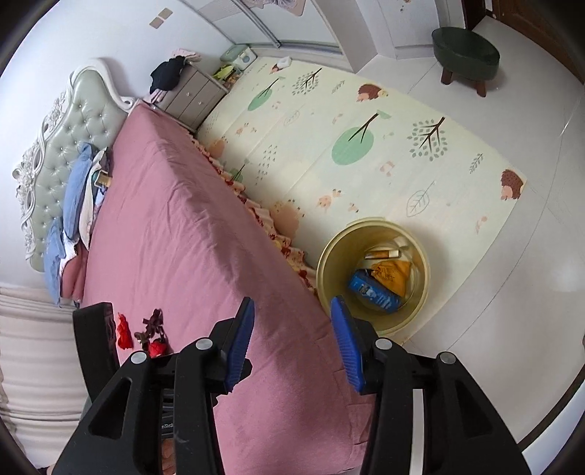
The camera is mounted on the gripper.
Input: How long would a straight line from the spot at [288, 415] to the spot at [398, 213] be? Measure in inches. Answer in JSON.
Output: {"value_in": 27.8}
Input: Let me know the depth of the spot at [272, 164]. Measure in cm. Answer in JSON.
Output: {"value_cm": 103.4}
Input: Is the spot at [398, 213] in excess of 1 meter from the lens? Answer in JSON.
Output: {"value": false}
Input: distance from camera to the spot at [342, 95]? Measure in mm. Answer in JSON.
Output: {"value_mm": 906}
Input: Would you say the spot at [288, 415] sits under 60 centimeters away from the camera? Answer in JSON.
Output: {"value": true}
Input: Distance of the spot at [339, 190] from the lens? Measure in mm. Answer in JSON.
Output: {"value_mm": 852}
